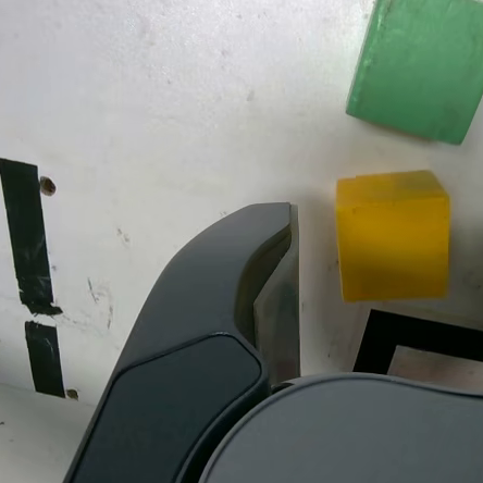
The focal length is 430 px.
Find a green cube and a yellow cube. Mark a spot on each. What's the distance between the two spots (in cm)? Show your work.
Green cube: at (430, 53), depth: about 12.8 cm
Yellow cube: at (393, 217), depth: about 14.3 cm
Offset across the image: about 4.8 cm
Depth offset = 14.3 - 12.8 = 1.5 cm
Total distance = sqrt(offset across the image^2 + depth offset^2) = sqrt(4.8^2 + 1.5^2) = 5.0 cm
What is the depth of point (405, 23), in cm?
12.5
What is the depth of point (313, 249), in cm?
20.1
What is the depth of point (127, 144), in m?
0.190
